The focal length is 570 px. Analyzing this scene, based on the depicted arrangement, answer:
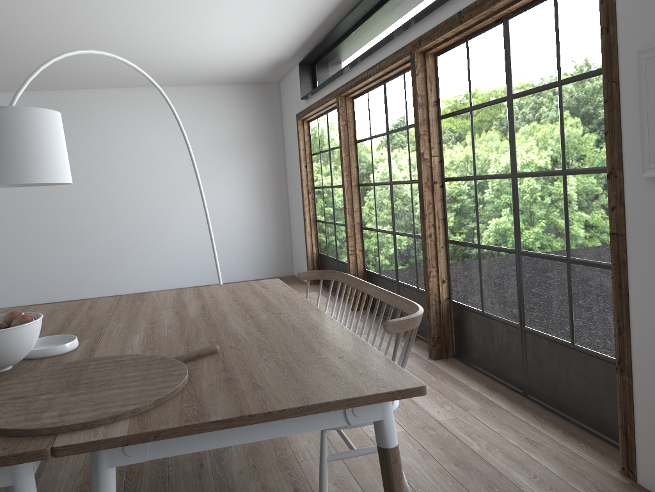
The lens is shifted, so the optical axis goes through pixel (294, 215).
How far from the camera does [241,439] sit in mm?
1464

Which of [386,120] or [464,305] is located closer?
[464,305]

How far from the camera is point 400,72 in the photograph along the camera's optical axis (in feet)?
14.8

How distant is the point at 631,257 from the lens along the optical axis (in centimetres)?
223

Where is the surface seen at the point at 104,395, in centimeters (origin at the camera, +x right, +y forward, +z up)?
(-52, 156, -50)

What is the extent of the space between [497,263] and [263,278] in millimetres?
5196

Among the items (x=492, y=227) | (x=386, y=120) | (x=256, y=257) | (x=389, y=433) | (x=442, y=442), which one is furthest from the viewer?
(x=256, y=257)

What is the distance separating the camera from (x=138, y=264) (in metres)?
7.89

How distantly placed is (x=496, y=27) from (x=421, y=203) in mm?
1279

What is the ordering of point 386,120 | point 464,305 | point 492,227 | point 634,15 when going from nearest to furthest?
point 634,15
point 492,227
point 464,305
point 386,120

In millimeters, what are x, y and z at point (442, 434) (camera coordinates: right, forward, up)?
(748, 2854, -1104)

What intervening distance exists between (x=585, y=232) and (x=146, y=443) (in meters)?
2.20

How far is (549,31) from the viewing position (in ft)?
9.15

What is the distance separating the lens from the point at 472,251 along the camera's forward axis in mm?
3673

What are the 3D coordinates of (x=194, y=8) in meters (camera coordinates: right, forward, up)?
(-0.84, 4.69, 1.72)

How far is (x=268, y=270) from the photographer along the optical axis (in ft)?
27.3

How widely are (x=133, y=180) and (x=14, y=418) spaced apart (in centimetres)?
666

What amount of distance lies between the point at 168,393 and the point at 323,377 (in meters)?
0.43

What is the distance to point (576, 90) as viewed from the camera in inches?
104

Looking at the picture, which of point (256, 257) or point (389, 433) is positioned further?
point (256, 257)

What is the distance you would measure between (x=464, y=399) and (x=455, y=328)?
2.51 ft

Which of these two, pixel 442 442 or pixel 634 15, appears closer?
pixel 634 15

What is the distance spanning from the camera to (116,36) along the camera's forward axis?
5.33 metres
